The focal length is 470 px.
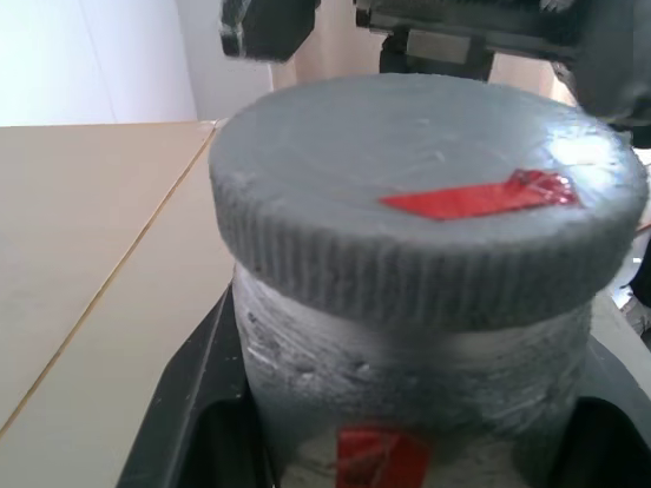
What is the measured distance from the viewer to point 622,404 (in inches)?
2.37

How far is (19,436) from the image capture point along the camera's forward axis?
26.0cm

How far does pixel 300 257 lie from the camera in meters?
0.05

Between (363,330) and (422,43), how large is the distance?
10.2 centimetres

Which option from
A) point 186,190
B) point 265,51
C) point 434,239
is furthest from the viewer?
point 186,190

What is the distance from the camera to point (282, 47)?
98 mm

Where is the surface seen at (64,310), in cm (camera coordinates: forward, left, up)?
(35.1, 19.8, -5.1)

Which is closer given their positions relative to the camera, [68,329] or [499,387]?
[499,387]

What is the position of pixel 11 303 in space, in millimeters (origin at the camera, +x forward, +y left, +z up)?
(361, 245, -47)

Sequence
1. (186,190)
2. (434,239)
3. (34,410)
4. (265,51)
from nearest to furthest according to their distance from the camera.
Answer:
(434,239), (265,51), (34,410), (186,190)

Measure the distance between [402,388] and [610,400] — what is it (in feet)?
0.10

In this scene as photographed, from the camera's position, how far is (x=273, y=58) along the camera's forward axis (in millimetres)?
96

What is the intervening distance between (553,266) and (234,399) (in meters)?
0.04

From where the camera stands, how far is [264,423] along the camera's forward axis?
63mm

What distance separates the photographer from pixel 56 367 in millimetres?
303

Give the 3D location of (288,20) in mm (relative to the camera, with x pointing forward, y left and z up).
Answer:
(98, 8, 48)

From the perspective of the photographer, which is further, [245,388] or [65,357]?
[65,357]

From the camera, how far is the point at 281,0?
0.306ft

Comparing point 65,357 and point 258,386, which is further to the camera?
point 65,357

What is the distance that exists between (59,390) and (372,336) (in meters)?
0.30

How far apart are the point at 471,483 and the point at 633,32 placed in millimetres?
87

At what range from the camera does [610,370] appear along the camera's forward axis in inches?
2.58

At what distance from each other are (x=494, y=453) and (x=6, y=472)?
0.28 m
